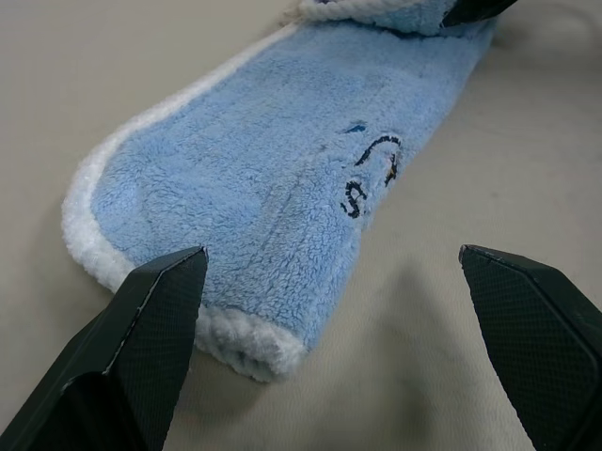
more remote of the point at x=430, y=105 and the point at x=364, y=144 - the point at x=430, y=105
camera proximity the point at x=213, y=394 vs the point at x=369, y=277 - the point at x=213, y=394
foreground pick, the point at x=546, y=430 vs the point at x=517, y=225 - the point at x=546, y=430
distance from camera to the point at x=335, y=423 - 3.8 inches
